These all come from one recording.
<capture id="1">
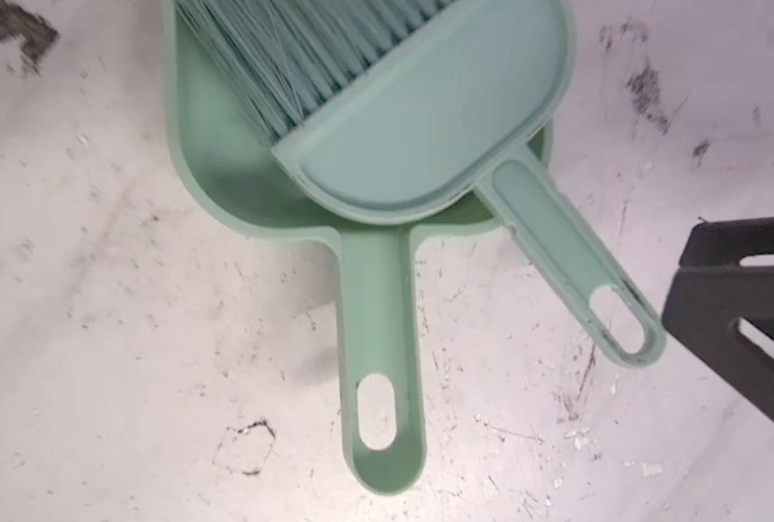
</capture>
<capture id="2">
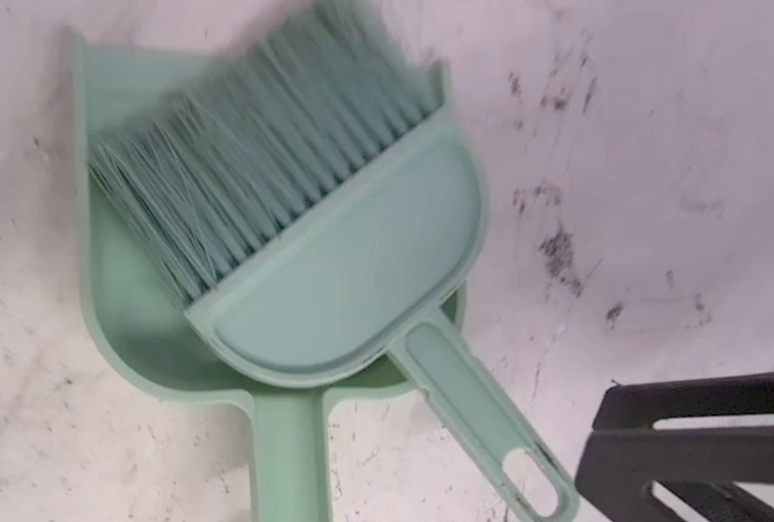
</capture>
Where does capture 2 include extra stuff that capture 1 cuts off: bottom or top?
top

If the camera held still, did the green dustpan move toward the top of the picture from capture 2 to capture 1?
yes

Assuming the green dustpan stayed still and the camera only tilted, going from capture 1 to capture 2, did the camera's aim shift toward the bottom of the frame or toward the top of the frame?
toward the top of the frame

